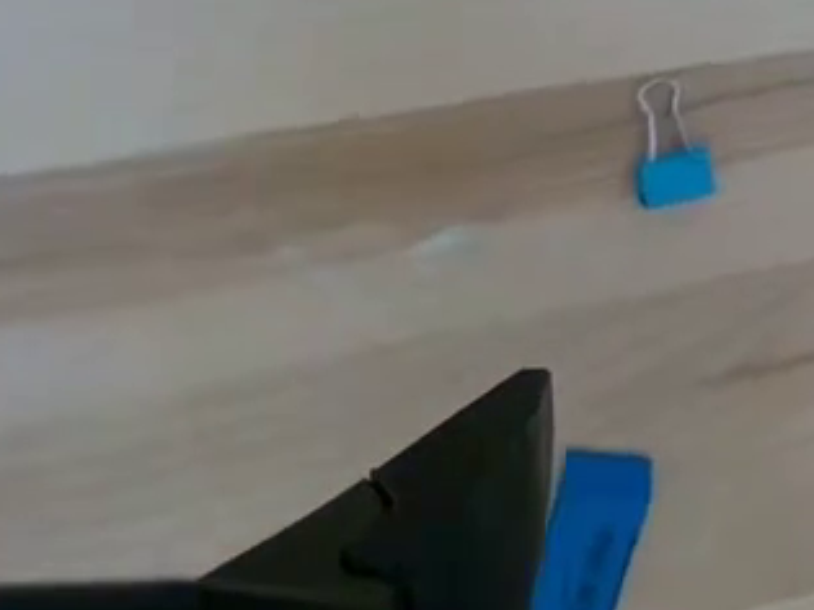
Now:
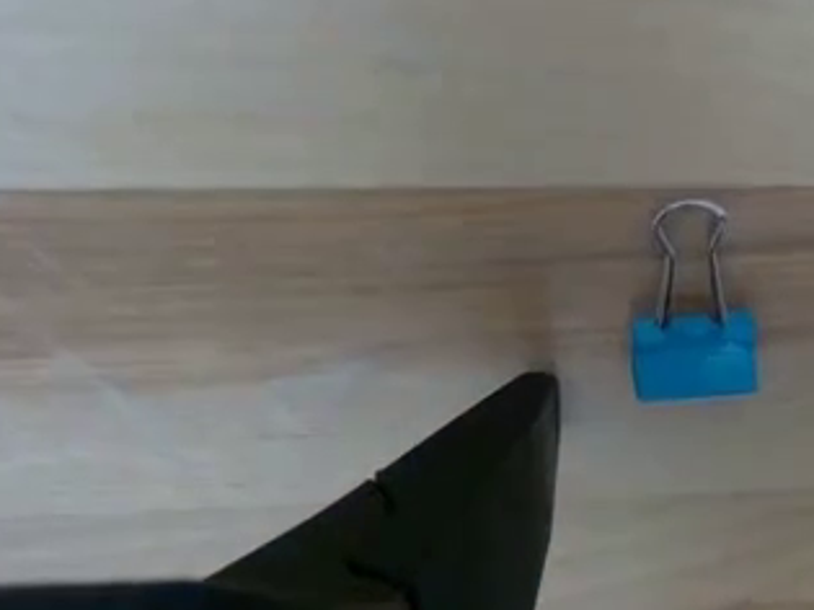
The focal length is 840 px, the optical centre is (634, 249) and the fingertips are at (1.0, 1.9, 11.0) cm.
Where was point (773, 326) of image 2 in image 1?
[722, 154]
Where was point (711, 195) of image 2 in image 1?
[670, 75]
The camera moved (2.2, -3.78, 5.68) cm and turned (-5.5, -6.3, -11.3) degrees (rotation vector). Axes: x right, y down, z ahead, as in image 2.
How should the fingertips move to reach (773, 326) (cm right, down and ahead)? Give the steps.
Match in image 1: (722, 154)
Lens distortion: small
With the camera's turn undone = (722, 154) rotated by (5.5, 6.3, 11.3) degrees = (844, 98)
Parallax in y = 98 - 326 = -228 px
Pixels from centre = 98 - 249 = -151 px
Depth = (focal length × move down - pixels from centre × move ahead) / parallax = (840 × (-3.78) - (-151) × 5.68) / (-228) = (-3175.2 - (-857.68)) / (-228) = -2317.52 / (-228) = 10.2 cm
Right of the camera = (x - centre x) × depth / focal length = (773 - 634) × 10.2 / 840 = 1.7 cm
Down from the camera = (y - centre y) × depth / focal length = (326 - 249) × 10.2 / 840 = 0.9 cm
From the fingertips = (right, down, depth) - fingertips = (1.7, 0.9, 10.2) - (1.0, 1.9, 11.0) = (0.7, -1.0, -0.8) cm
Between the fingers? maybe
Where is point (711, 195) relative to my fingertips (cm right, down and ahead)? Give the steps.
Match in image 1: (670, 75)
Lens distortion: small
With the camera's turn undone = (670, 75) rotated by (5.5, 6.3, 11.3) degrees = (808, 7)
Parallax in y = 7 - 195 = -188 px
Pixels from centre = 7 - 249 = -242 px
Depth = (focal length × move down - pixels from centre × move ahead) / parallax = (840 × (-3.78) - (-242) × 5.68) / (-188) = (-3175.2 - (-1374.56)) / (-188) = -1800.64 / (-188) = 9.6 cm
Right of the camera = (x - centre x) × depth / focal length = (711 - 634) × 9.6 / 840 = 0.9 cm
Down from the camera = (y - centre y) × depth / focal length = (195 - 249) × 9.6 / 840 = -0.6 cm
From the fingertips = (right, down, depth) - fingertips = (0.9, -0.6, 9.6) - (1.0, 1.9, 11.0) = (-0.1, -2.5, -1.4) cm
Between the fingers? no
